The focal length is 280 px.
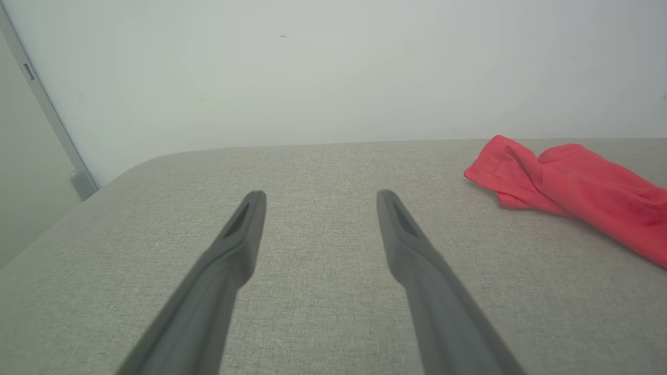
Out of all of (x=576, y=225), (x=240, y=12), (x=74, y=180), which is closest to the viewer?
(x=576, y=225)

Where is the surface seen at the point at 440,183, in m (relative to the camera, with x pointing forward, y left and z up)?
(0.337, -0.130, 0.005)

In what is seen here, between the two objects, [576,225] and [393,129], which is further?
[393,129]

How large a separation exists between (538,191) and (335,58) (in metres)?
0.460

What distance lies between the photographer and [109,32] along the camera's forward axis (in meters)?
0.572

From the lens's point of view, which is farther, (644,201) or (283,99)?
(283,99)

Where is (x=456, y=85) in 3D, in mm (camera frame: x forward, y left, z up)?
(600, -270, 223)

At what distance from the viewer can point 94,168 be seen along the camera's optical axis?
30.54 inches

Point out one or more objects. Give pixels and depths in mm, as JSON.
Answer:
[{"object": "garment", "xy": [591, 193], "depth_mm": 238}]

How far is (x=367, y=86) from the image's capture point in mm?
611

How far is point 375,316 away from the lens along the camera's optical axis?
8.13 inches

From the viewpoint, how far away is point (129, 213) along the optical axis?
13.53 inches

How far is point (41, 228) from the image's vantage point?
65.3cm

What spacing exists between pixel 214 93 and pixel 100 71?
274mm

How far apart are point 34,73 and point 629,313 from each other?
42.64 inches

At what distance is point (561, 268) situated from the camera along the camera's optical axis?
0.227 meters

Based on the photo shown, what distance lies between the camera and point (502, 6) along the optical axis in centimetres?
51.4

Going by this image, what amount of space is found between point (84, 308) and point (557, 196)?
435mm
